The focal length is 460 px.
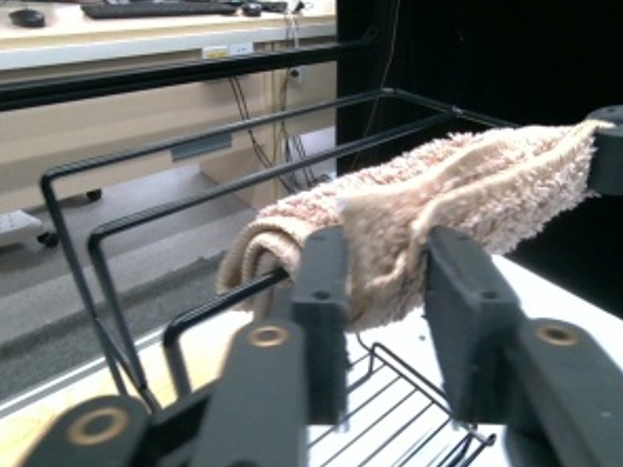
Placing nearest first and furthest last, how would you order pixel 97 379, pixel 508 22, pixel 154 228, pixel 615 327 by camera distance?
pixel 97 379
pixel 615 327
pixel 508 22
pixel 154 228

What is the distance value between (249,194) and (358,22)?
0.828 meters

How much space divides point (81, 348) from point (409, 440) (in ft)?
3.722

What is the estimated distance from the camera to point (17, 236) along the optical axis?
155.0cm

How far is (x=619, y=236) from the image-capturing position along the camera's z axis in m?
1.113

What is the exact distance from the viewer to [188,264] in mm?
1565

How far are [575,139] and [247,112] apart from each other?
1453mm

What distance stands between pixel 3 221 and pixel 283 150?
0.953 m

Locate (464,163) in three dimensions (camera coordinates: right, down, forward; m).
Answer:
(0.047, -0.021, 0.137)

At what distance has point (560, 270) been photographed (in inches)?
50.80

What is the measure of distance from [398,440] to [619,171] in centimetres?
29.3

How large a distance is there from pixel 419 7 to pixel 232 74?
23.84 inches

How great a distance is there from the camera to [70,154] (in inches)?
49.36

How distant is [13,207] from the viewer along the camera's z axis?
1222 millimetres

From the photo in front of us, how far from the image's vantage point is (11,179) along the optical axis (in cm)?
119.4

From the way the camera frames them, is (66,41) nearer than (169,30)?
Yes

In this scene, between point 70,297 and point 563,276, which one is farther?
point 70,297

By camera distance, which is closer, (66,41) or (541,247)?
(66,41)

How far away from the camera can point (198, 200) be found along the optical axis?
0.162m

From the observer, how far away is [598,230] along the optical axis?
1158mm

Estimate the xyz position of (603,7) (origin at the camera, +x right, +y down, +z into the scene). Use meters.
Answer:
(0.668, -0.519, 1.005)

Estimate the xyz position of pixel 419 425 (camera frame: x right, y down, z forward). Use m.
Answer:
(0.092, 0.163, 0.380)

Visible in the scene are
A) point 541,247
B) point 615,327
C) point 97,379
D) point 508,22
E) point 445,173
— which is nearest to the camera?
point 445,173
